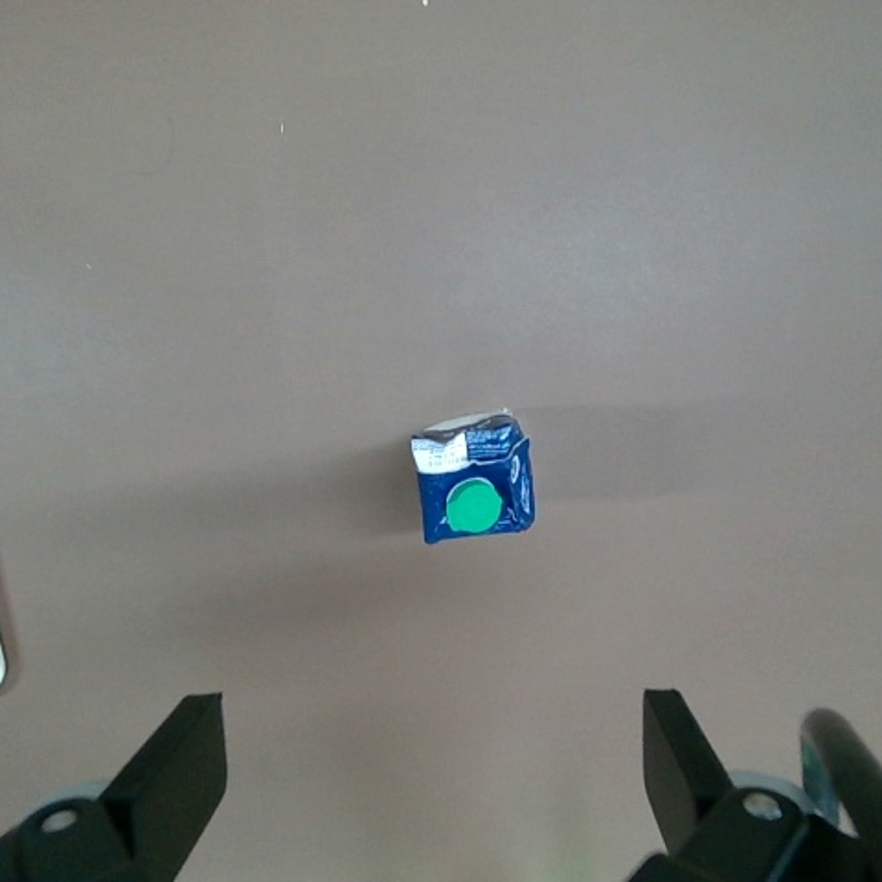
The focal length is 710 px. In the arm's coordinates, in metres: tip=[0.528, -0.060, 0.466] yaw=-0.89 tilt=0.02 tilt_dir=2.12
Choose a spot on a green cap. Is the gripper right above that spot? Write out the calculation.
Green cap: pixel (473, 500)
Spot straight below the gripper: (466, 494)
Offset right in the image ≈ 0.004 m
Offset up in the image ≈ -0.005 m
Image right, in the arm's axes = (cos(yaw), sin(yaw)) = (cos(-0.89), sin(-0.89)) = (0.629, -0.777)
Image up, in the arm's axes = (-sin(yaw), cos(yaw)) = (0.777, 0.629)
Move = offset right * image right + offset up * image up = 0.004 * (0.629, -0.777) + (-0.005) * (0.777, 0.629) = (-0.001, -0.006) m
Target = tip + move = (0.528, -0.060) + (-0.001, -0.006) = (0.527, -0.066) m
Length of the move = sqrt((-0.001)^2 + (-0.006)^2) = 0.006 m
Lined up (within 0.02 m)? 0.006 < 0.02, so yes
